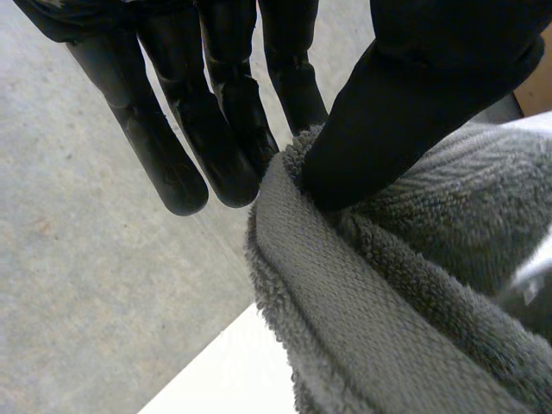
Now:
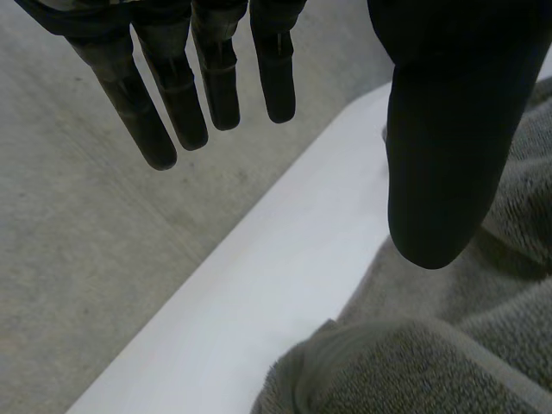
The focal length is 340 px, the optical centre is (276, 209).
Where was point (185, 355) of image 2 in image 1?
[248, 388]
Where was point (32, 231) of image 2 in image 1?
[129, 256]
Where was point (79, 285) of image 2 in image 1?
[161, 304]
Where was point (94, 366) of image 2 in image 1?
[165, 373]
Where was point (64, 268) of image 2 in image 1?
[150, 289]
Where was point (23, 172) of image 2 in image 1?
[128, 206]
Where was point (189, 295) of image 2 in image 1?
[250, 325]
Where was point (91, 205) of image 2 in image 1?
[176, 237]
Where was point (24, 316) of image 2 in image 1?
[118, 325]
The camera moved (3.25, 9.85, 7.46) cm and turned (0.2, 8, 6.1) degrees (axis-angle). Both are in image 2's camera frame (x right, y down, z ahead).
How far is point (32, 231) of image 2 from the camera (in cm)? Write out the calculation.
Match in image 1: (129, 256)
Lens distortion: small
With the camera's turn undone = (129, 256) rotated by (-0.2, -8, -6.1) degrees = (75, 280)
Shift in y = 280 - 231 = 49 px
Pixels from centre = 280 - 209 = 71 px
Depth = (focal length · move down - pixels from centre · move ahead) / shift = (340 · 9.85 - 71 · 7.46) / 49 = (3349 - 529.66) / 49 = 2819.34 / 49 = 57.5 cm
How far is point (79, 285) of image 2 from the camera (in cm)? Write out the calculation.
Match in image 1: (161, 304)
Lens distortion: small
With the camera's turn undone = (161, 304) rotated by (-0.2, -8, -6.1) degrees = (117, 326)
Shift in y = 326 - 285 = 41 px
Pixels from centre = 326 - 209 = 117 px
Depth = (focal length · move down - pixels from centre · move ahead) / shift = (340 · 9.85 - 117 · 7.46) / 41 = (3349 - 872.82) / 41 = 2476.18 / 41 = 60.4 cm
